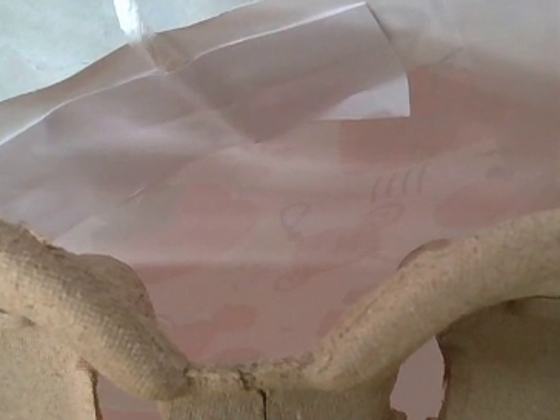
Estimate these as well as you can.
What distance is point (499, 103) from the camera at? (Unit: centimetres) 34.7 cm
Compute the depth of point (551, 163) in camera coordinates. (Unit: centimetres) 33.4 cm
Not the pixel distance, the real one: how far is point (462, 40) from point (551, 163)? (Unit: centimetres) 8.7 cm
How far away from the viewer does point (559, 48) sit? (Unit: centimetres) 34.0 cm
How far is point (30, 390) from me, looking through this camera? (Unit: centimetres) 9.7 cm
